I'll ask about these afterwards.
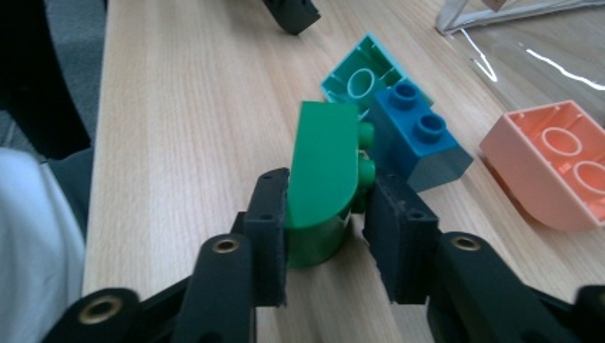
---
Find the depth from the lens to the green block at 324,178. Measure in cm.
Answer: ~8.0 centimetres
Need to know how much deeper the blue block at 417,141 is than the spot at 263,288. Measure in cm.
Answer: ~3.3 centimetres
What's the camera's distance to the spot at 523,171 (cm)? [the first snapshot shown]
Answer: ~11.3 centimetres
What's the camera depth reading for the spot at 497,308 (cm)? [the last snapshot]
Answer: ~4.9 centimetres
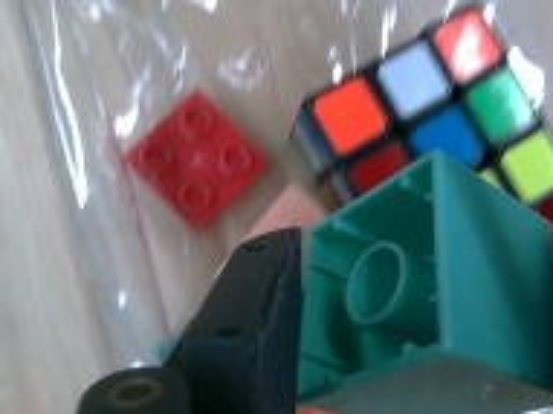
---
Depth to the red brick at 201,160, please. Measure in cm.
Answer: ~19.5 centimetres
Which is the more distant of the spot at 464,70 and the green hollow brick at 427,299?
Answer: The spot at 464,70
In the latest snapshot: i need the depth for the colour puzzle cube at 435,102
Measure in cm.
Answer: ~15.8 centimetres
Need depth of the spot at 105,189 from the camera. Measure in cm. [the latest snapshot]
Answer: ~21.4 centimetres
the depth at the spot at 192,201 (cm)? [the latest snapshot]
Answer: ~19.6 centimetres
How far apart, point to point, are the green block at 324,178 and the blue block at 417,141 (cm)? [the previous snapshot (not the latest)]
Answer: ~4.1 centimetres
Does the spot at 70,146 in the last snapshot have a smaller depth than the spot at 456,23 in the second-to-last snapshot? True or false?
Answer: False
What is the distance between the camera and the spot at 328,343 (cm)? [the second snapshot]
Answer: ~9.0 centimetres
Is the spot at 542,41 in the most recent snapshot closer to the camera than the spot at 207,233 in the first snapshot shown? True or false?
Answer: False
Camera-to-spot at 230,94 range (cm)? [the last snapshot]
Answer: ~21.6 centimetres
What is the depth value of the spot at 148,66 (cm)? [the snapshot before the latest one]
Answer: ~16.4 centimetres
